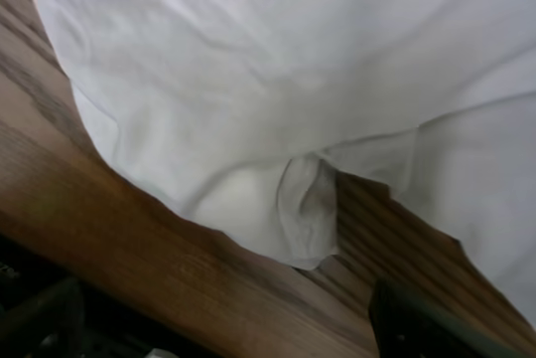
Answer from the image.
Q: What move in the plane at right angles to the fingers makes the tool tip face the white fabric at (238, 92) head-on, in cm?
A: right: 0.5, up: 4.3
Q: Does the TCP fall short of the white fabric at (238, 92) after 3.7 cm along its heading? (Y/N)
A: Y.
